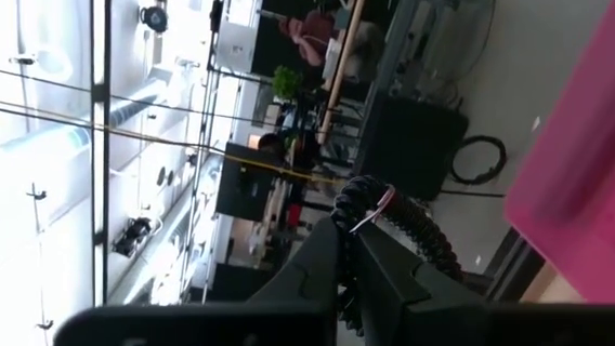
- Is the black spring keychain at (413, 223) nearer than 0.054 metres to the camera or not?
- no
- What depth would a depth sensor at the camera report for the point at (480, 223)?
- 1.78 metres
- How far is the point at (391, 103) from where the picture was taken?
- 2.11 metres
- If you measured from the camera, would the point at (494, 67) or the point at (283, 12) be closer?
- the point at (494, 67)
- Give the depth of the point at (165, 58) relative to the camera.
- 3.72 metres
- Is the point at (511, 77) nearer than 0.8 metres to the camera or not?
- no
